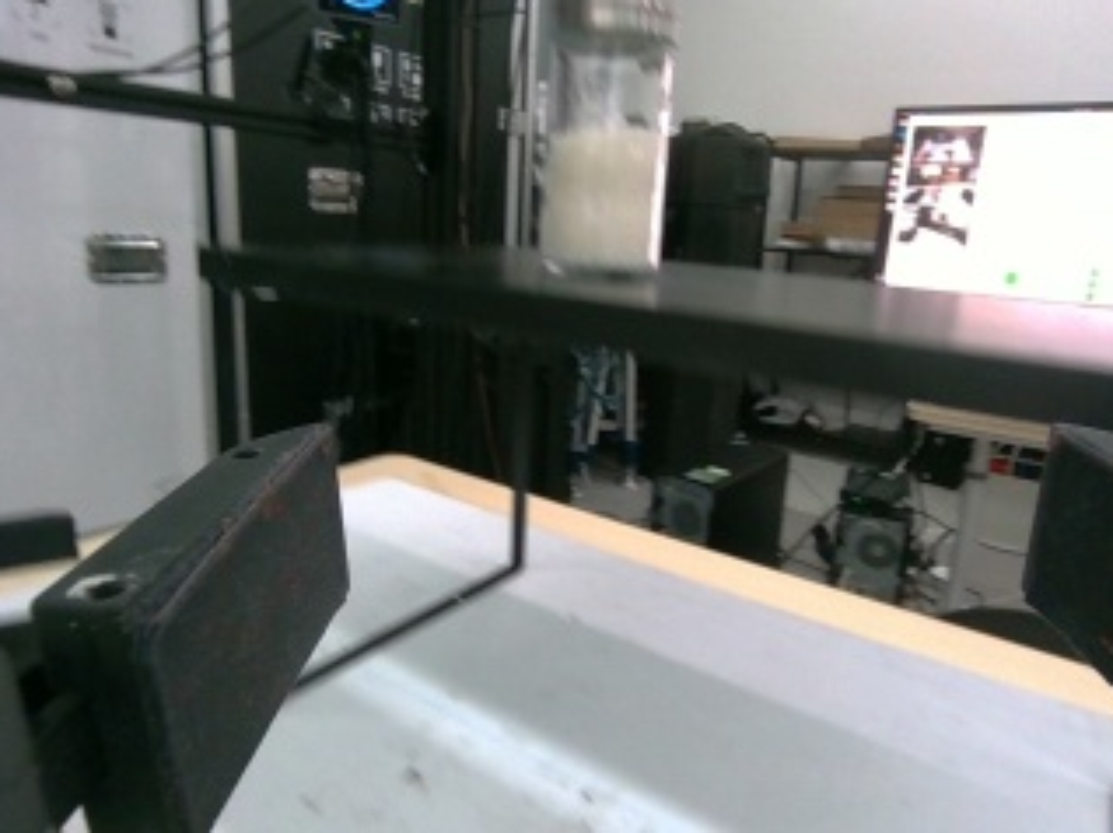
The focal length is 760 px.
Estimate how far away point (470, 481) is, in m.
0.72
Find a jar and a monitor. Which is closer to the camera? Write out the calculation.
Jar: at (603, 152), depth ≈ 27.6 cm
Monitor: at (1090, 204), depth ≈ 129.5 cm
Depths: 27.6 < 129.5
Closer: jar
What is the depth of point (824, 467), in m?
2.96
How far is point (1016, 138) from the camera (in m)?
1.35
